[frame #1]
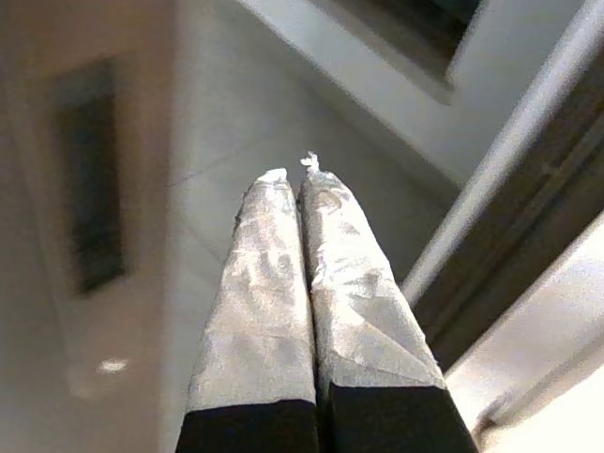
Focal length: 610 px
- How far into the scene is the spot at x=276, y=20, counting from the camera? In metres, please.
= 1.75
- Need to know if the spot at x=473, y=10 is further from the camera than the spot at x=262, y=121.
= nope
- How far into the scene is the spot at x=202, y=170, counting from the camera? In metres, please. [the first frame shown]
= 1.58
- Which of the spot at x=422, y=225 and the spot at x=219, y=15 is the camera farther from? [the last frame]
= spot at x=219, y=15
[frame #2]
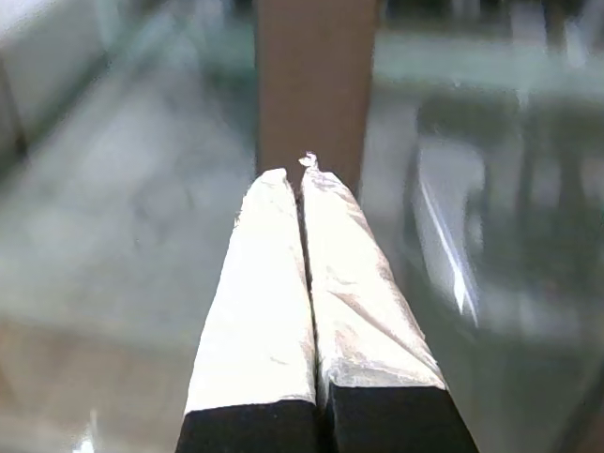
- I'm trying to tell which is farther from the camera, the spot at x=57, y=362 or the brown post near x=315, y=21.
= spot at x=57, y=362
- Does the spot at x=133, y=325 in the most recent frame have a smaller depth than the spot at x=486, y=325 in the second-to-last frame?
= yep
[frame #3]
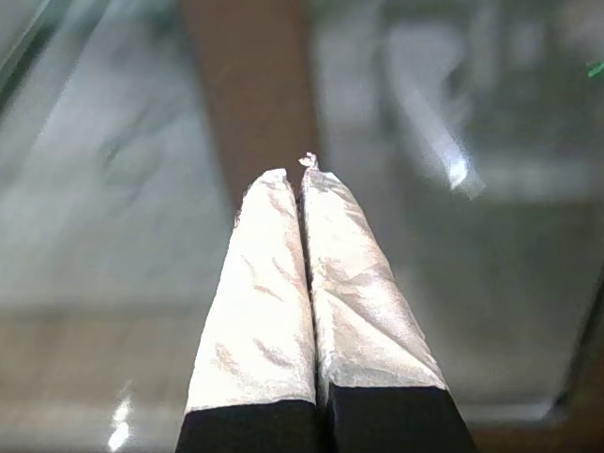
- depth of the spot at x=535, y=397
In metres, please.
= 0.95
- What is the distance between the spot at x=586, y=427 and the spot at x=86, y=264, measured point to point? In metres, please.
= 0.79
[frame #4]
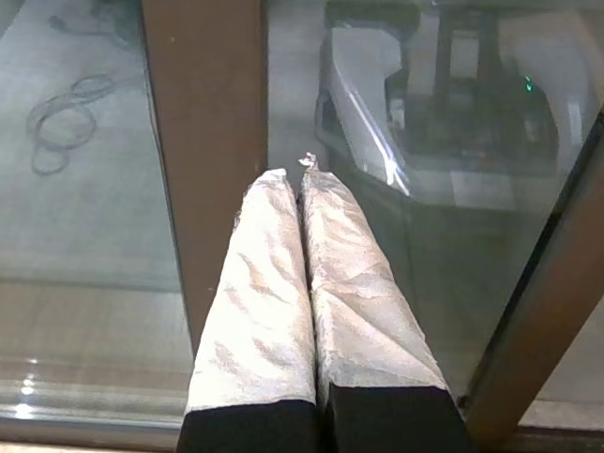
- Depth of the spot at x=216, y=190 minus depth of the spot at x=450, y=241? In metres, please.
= -0.14
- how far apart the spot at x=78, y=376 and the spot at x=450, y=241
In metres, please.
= 0.61
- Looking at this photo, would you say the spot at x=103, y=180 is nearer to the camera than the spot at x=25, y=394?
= yep
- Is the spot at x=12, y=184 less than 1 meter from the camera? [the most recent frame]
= yep
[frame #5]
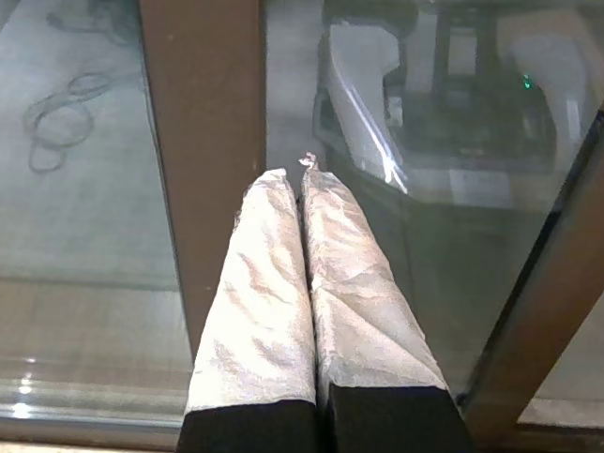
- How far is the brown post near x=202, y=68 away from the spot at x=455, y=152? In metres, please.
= 0.27
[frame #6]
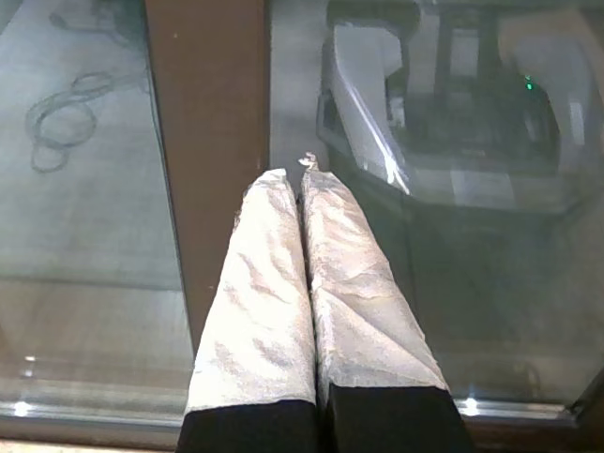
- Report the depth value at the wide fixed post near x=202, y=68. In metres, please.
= 0.46
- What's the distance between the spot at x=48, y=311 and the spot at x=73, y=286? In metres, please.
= 0.08
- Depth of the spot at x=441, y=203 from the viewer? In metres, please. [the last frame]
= 0.65
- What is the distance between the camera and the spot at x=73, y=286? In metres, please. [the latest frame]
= 0.76
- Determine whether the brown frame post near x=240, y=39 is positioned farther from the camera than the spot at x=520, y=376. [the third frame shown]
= nope
